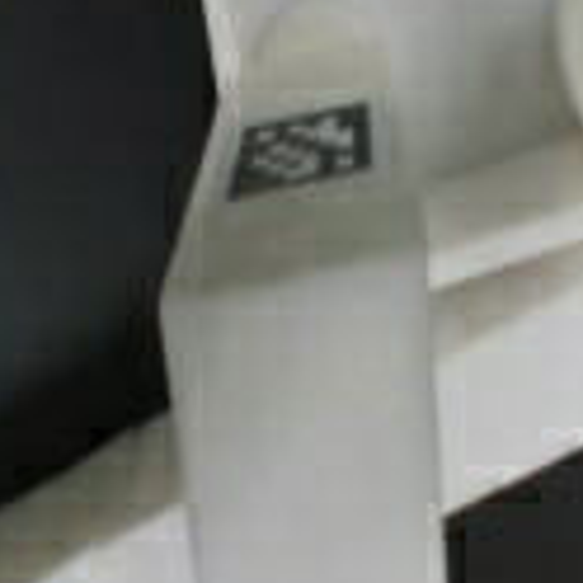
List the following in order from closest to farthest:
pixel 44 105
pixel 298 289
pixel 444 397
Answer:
pixel 298 289 → pixel 444 397 → pixel 44 105

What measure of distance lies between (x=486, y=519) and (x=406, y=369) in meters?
0.115

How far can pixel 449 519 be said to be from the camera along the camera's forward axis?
191 mm

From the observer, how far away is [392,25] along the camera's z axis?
16.3 centimetres

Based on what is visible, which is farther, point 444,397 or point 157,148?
point 157,148

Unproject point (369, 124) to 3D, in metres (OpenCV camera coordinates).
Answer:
(0.012, -0.014, 0.111)

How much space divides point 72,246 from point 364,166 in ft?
0.329

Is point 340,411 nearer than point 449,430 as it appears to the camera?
Yes

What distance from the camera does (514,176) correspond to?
0.530ft

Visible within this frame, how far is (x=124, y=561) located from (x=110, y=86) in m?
0.060

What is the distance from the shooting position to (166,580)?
16.4 cm

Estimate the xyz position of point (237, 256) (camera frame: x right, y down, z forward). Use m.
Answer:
(-0.006, -0.002, 0.089)

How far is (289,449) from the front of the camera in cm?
8.7

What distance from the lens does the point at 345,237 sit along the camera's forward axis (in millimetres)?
87

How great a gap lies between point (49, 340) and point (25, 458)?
2.0 cm

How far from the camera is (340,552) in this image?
89 millimetres

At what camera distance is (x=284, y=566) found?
0.090 meters

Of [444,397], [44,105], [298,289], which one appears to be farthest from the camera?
[44,105]

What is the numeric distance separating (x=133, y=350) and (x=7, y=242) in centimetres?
3.3

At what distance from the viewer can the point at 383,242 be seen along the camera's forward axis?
8.5 centimetres

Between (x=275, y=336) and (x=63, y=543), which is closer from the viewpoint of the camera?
(x=275, y=336)

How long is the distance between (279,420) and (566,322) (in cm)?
8.4

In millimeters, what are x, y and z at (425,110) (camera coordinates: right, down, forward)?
(30, -23, 167)
